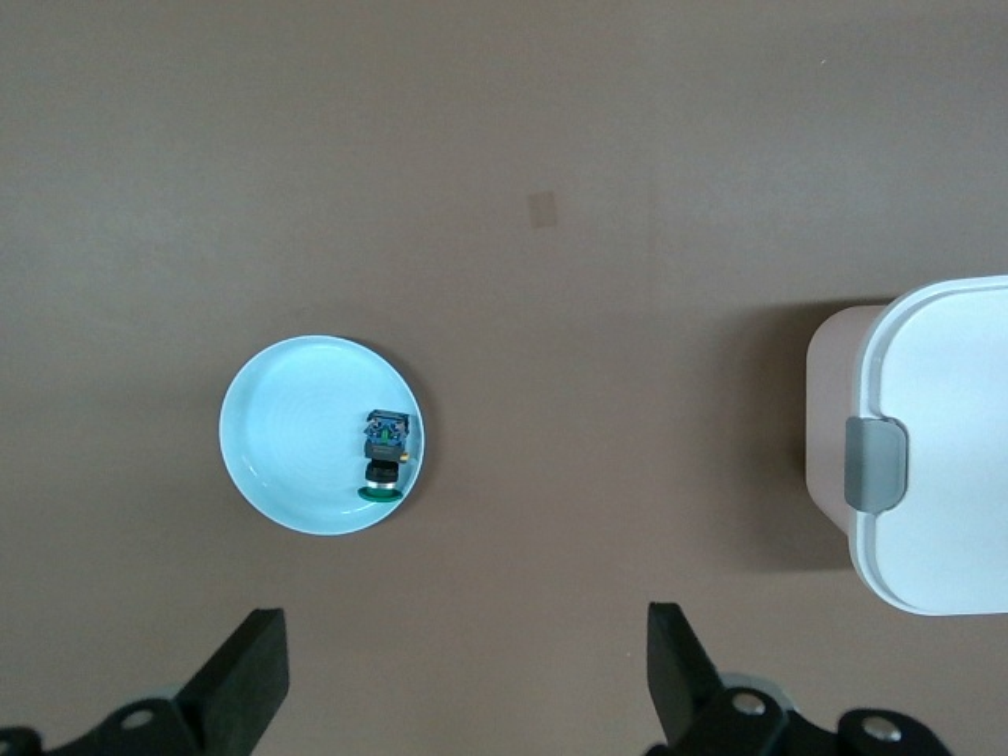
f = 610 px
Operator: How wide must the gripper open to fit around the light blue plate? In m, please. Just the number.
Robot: 0.182
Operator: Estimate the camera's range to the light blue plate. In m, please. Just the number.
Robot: 0.556
